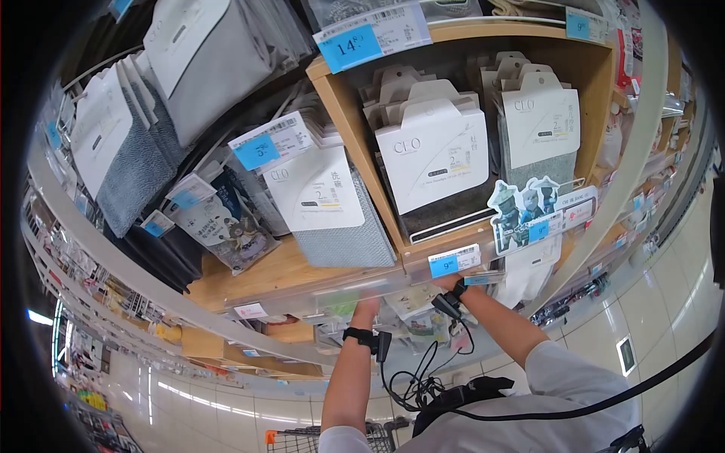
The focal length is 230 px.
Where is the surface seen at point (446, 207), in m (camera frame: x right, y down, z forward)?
(0.106, -0.035, 0.331)

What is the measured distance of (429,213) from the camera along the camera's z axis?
0.335 metres

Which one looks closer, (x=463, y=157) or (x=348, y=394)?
(x=463, y=157)

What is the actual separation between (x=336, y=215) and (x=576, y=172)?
1.484 ft

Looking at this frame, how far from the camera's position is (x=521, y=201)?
30.7cm

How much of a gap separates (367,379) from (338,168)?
1.231ft

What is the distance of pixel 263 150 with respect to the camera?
0.198 m

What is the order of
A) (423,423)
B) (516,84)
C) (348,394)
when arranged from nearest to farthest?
(516,84) → (348,394) → (423,423)

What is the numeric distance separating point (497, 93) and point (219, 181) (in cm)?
46.8

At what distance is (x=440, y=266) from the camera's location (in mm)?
348

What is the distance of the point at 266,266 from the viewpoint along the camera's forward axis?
45.6 cm

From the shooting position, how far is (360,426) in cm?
28.7

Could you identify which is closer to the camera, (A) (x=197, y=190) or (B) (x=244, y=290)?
(A) (x=197, y=190)

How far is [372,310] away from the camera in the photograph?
488 millimetres

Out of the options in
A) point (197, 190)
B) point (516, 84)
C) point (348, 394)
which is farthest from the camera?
point (348, 394)

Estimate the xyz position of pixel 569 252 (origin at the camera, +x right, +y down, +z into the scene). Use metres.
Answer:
(0.479, 0.052, 0.422)

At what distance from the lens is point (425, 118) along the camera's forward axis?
247 mm

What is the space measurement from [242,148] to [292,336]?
0.714 meters

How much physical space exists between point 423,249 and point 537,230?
0.655ft

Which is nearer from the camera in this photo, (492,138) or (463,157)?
(463,157)

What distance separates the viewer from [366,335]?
1.482 ft

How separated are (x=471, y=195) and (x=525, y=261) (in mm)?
276

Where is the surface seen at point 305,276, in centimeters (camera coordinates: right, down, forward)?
(-12.7, 8.3, 40.5)
